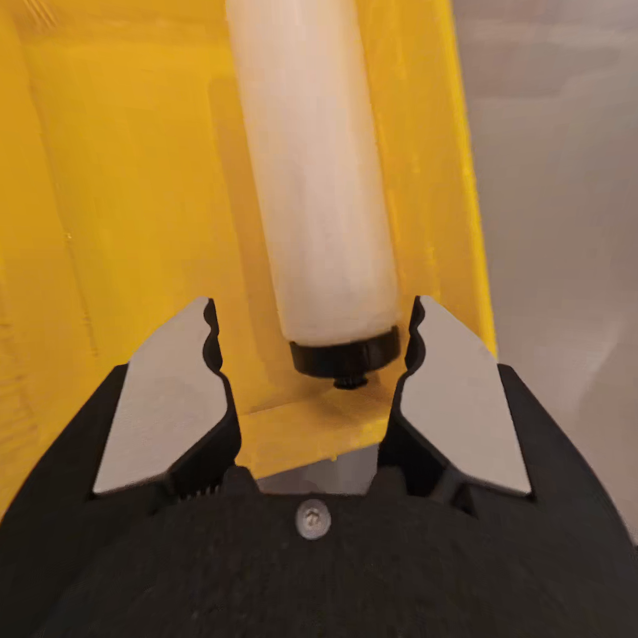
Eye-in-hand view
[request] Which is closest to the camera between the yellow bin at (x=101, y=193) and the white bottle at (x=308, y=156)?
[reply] the white bottle
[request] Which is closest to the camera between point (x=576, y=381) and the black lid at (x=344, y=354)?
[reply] the black lid at (x=344, y=354)
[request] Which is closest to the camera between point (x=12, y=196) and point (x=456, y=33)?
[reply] point (x=12, y=196)
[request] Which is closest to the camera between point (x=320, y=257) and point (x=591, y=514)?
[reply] point (x=591, y=514)
